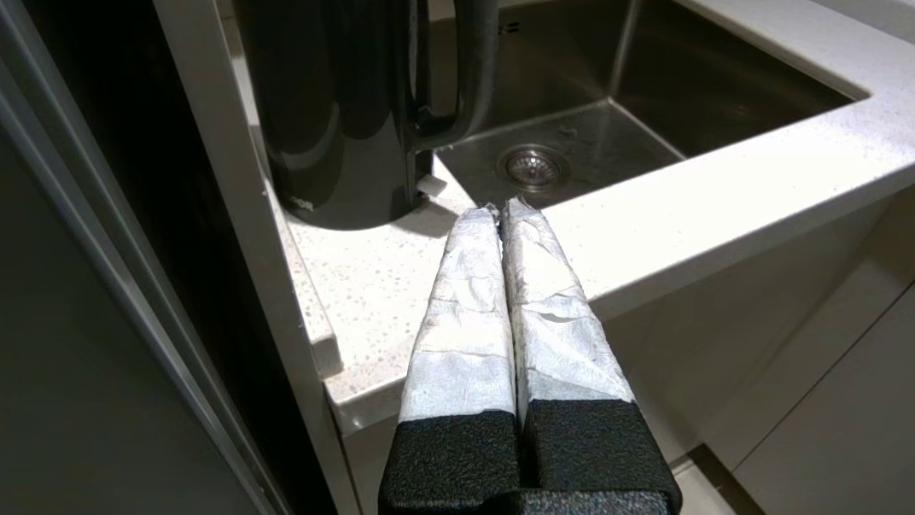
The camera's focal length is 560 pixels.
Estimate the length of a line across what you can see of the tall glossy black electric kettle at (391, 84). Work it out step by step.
Physical size ≈ 16.4 cm
Opposite edges: (253, 84), (492, 84)
Apparent size = 492 - 253 = 239 px
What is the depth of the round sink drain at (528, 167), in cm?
89.3
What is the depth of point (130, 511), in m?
0.194
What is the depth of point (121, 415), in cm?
16.0
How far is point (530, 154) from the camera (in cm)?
89.9
